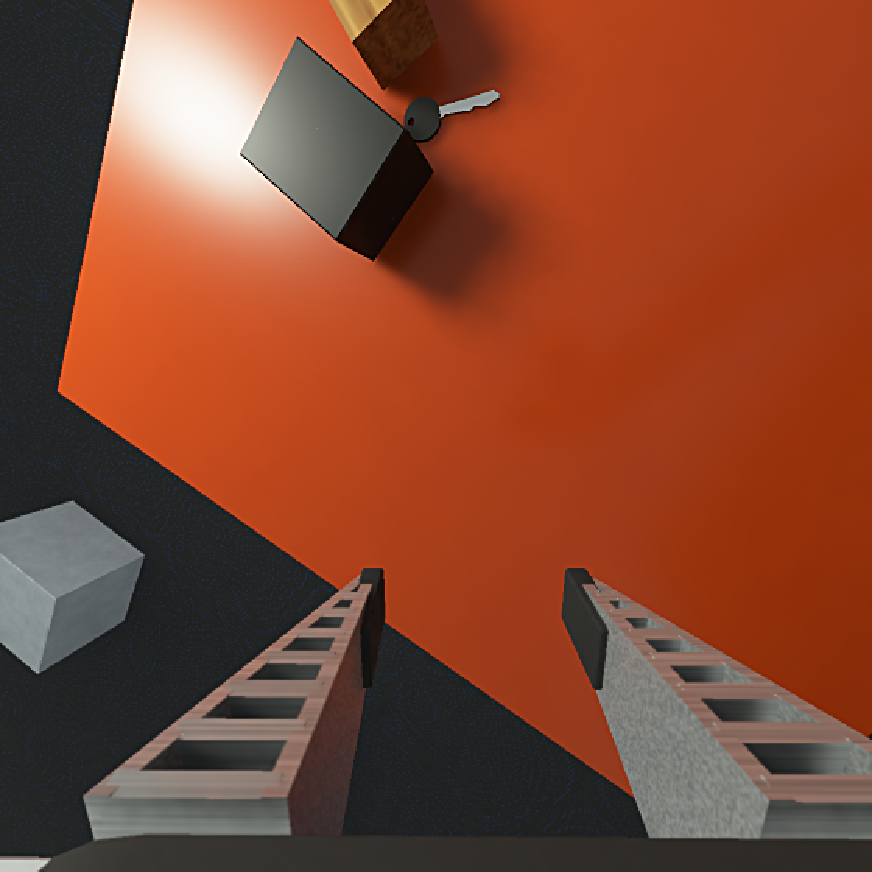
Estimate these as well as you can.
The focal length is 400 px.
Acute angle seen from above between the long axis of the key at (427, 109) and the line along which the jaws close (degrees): 16 degrees
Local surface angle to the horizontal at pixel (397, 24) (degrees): 90 degrees
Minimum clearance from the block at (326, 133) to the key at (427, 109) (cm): 0.5 cm
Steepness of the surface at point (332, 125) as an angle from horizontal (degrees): 0 degrees
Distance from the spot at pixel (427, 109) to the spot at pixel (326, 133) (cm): 6.4 cm
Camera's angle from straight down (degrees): 20 degrees
